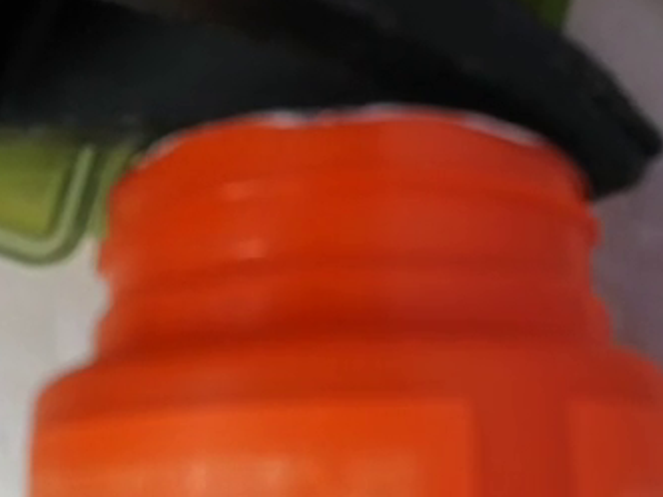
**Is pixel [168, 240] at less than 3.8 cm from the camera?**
no

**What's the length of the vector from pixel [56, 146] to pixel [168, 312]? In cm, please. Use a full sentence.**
Pixel [168, 312] lies at a distance from pixel [56, 146] of about 5.2 cm.

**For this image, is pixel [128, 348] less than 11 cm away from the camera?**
yes

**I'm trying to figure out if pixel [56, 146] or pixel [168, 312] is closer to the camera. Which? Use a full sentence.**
For pixel [56, 146] versus pixel [168, 312], closer to the camera is pixel [168, 312].

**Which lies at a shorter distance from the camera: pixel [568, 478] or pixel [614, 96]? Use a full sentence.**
Of pixel [614, 96] and pixel [568, 478], the one nearer the lens is pixel [568, 478].

